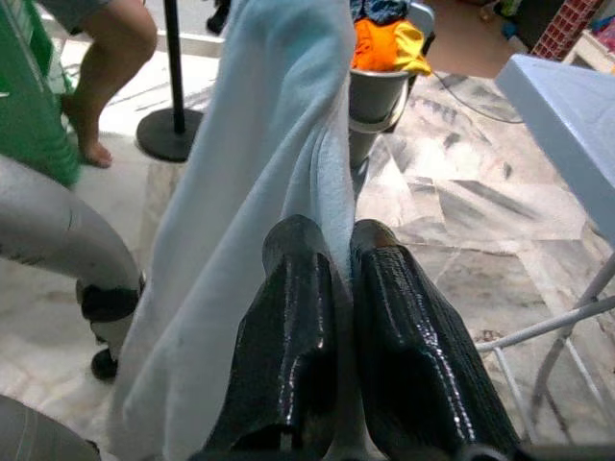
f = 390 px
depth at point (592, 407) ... 1059 mm
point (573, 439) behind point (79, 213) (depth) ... 536 mm
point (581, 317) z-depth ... 835 mm
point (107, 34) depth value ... 915 mm
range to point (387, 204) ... 1425 mm
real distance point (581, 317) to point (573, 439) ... 387 mm
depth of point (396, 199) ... 1454 mm
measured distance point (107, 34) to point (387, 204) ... 991 mm
